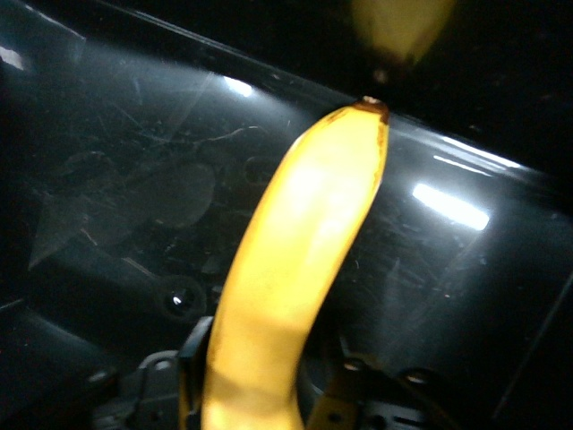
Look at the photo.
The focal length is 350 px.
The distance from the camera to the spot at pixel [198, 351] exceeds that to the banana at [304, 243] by 0.9 in.
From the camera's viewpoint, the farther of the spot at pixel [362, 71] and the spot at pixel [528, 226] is the spot at pixel [528, 226].
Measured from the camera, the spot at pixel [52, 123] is 5.9 in away.
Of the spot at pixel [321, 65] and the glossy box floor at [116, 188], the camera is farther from the glossy box floor at [116, 188].
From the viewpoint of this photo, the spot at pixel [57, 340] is 6.5 in away.
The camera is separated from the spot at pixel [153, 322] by 6.2 in.
